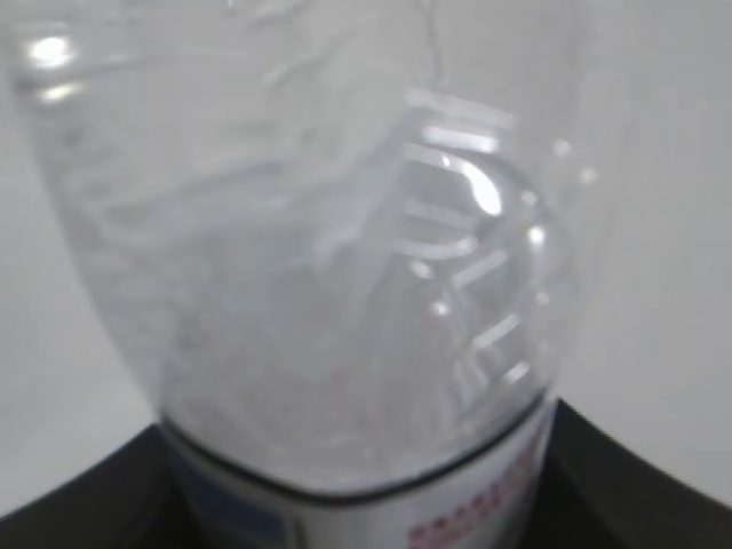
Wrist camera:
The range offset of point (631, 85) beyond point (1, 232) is 88 millimetres.
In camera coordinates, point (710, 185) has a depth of 321 millimetres.
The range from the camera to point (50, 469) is 286 millimetres.
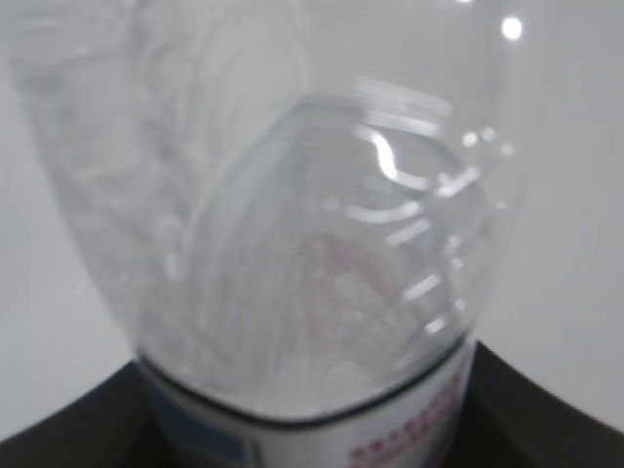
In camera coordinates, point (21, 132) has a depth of 344 millimetres.
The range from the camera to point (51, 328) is 386 millimetres.
